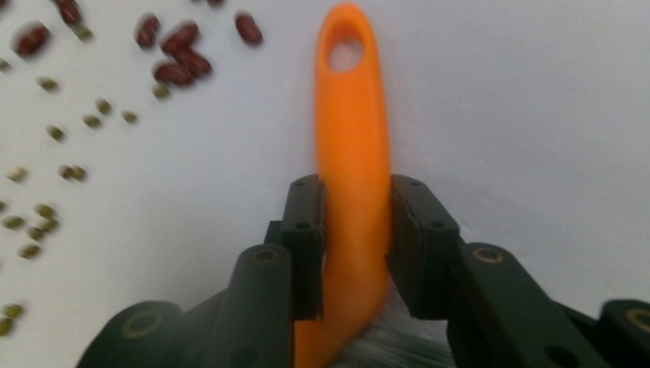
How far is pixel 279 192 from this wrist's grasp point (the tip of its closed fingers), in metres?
0.03

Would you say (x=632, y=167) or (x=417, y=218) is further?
(x=632, y=167)

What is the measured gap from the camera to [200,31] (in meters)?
0.14

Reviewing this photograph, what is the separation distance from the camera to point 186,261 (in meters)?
0.12

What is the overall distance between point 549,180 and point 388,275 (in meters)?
0.07

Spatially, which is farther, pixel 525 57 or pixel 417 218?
pixel 525 57

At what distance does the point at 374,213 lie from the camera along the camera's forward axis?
87 millimetres

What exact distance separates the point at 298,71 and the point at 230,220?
0.206ft

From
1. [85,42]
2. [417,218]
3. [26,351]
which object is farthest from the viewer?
[85,42]

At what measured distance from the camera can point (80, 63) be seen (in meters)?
0.14

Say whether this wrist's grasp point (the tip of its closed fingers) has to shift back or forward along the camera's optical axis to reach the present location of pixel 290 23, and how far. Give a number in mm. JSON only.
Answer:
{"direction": "forward", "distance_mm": 24}

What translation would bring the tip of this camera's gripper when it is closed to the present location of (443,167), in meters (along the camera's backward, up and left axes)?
(-0.006, 0.012, -0.034)

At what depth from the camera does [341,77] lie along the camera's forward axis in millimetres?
97

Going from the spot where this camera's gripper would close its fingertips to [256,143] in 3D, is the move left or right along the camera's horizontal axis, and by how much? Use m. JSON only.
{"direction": "left", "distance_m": 0.034}

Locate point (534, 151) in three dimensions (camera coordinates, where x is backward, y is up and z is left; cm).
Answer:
(-11.8, 1.1, -7.5)

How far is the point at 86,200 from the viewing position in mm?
123

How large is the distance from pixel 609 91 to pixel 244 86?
13.6 cm

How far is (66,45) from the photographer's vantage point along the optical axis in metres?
0.14

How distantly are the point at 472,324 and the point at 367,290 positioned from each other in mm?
29

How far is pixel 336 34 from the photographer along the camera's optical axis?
0.12m

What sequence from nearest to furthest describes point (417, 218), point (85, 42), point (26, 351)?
point (417, 218)
point (26, 351)
point (85, 42)

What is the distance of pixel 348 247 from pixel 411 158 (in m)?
0.05

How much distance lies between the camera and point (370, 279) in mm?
84

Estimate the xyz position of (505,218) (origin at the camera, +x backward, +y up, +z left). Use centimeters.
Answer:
(-11.3, -1.2, -6.1)

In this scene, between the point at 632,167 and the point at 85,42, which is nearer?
the point at 632,167

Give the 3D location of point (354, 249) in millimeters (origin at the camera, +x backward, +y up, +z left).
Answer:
(-85, -17, -8)

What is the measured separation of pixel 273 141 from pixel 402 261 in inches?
2.64
